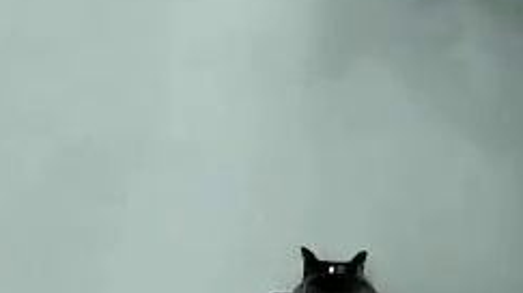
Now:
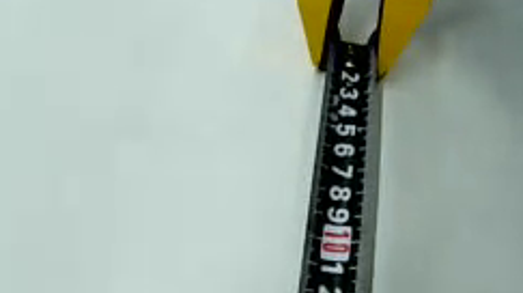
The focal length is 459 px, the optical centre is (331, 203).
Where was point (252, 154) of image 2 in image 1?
[259, 149]
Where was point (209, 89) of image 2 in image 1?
[215, 89]
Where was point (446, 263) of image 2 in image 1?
[448, 248]
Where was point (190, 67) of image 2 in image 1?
[195, 69]
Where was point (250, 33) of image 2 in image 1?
[252, 33]
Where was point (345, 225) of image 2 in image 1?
moved
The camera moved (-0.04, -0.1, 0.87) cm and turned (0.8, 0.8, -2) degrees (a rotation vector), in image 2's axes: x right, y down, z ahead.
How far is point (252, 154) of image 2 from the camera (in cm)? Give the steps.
In image 1: (259, 149)
Lens distortion: small
With the camera's turn undone = (259, 149) rotated by (-0.8, -0.8, 2) degrees = (254, 153)
Disparity in x = 254 - 252 = 2 px, too small to triangulate
Estimated depth ≈ 19.6 cm
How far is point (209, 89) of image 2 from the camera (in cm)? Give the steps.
In image 1: (215, 89)
Lens distortion: too large to triangulate
Estimated depth ≈ 21.2 cm
